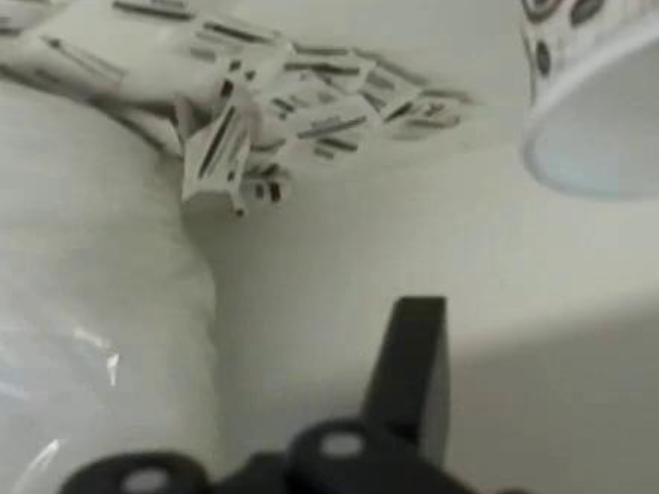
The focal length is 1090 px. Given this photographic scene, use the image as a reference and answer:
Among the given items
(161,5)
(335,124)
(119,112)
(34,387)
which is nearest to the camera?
(34,387)

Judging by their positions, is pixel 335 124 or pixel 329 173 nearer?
pixel 335 124

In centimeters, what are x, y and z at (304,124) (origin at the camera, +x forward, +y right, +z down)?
(40.9, -0.8, -4.5)

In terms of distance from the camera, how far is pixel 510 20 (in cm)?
36.7

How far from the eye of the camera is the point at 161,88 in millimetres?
374

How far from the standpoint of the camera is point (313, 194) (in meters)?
0.47

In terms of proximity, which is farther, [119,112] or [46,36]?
[119,112]

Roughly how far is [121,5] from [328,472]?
241 millimetres

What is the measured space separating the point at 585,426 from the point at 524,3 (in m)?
0.27

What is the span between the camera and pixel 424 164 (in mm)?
463

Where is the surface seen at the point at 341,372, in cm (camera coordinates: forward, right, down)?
(45.5, 0.6, 5.1)

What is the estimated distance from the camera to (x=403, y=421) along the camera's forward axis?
0.13 m

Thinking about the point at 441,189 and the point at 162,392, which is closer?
the point at 162,392

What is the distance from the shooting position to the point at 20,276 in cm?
31.1

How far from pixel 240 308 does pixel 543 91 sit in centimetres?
30.9

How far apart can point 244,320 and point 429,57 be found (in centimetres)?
14.8

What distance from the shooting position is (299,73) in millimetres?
376

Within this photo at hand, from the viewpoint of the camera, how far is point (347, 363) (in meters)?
0.46

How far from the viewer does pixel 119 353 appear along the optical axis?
320 mm

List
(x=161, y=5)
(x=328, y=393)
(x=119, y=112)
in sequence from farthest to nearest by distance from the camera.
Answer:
1. (x=328, y=393)
2. (x=119, y=112)
3. (x=161, y=5)

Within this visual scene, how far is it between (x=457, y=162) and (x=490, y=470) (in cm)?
12.8

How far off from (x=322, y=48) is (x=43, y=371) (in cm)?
13.7

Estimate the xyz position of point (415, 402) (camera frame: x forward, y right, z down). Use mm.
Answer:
(128, 10, 18)
